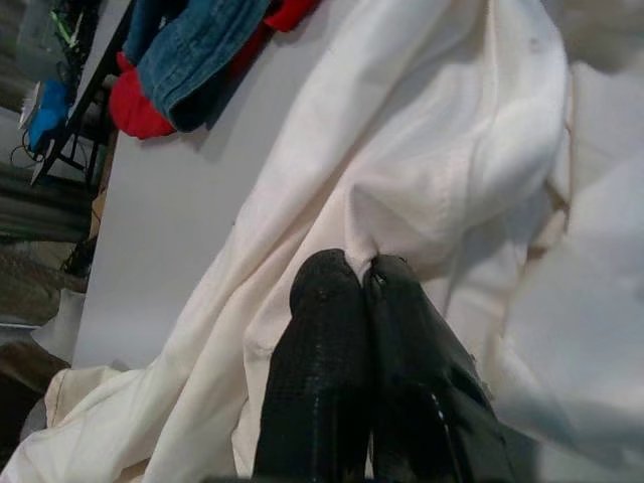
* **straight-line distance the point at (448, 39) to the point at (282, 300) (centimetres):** 8.6
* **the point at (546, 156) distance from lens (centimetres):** 9.8
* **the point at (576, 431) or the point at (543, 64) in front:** point at (576, 431)
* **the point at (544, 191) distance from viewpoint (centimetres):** 10.4
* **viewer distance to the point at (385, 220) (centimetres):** 9.5
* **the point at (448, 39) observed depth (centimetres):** 11.3
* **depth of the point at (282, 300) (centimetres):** 10.9
